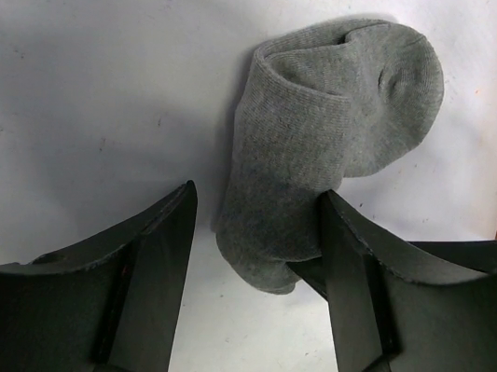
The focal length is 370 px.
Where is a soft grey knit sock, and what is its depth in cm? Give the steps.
Pixel: (370, 69)
Edge pixels: (216, 236), (399, 25)
Size in the image = √((399 − 216)² + (236 − 25)²) = 279 px
Physical size ≈ 13.3 cm
Distance = focal length × physical size ÷ size in the image = 370 × 13.3 ÷ 279 = 17.6 cm
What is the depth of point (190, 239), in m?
0.139
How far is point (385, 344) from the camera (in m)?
0.064
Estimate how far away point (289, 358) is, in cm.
26.2
